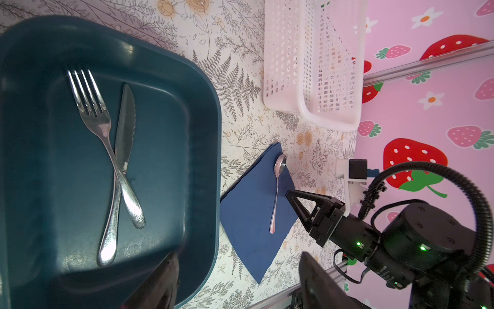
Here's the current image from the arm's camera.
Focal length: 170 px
Q: Going 270 millimetres along the direction the fingers point: short of the fork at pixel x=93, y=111 still?
(A) Yes
(B) No
A: (B) No
Q: Going by the picture from the wrist, should the gripper shift up or shift down to point at the fork?
(A) down
(B) up
A: (B) up
Q: What planar nudge makes the fingers point straight at the knife?
(A) right 127 millimetres, down 33 millimetres
(B) left 127 millimetres, down 33 millimetres
(C) left 127 millimetres, up 33 millimetres
(D) right 127 millimetres, up 33 millimetres
A: (C) left 127 millimetres, up 33 millimetres
Q: For a straight-on approach to the dark teal tray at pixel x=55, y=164, what lateral and vertical repositioning does the gripper need first?
(A) right 171 millimetres, up 14 millimetres
(B) left 171 millimetres, up 14 millimetres
A: (B) left 171 millimetres, up 14 millimetres
Q: Measure the sideways offset of the spoon from the jaws.
(A) right 91 millimetres
(B) left 91 millimetres
A: (A) right 91 millimetres
Q: From the wrist camera, does the fork show up left or right of the gripper?
(A) left
(B) right
A: (A) left
Q: How far to go forward till I'm level with the dark teal tray?
(A) 85 millimetres
(B) 181 millimetres
(C) 40 millimetres
(D) 387 millimetres
A: (A) 85 millimetres
